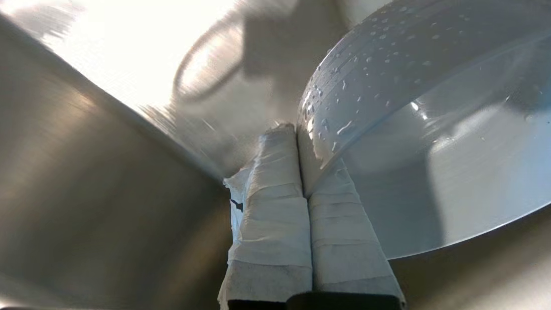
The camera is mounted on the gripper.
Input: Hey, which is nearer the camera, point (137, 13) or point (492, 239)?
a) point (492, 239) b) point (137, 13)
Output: a
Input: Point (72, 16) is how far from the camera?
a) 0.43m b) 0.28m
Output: b
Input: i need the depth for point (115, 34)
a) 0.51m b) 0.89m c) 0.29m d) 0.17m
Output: c
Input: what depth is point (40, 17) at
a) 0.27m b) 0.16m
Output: a
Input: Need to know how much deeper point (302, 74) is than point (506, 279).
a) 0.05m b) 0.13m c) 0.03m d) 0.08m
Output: b
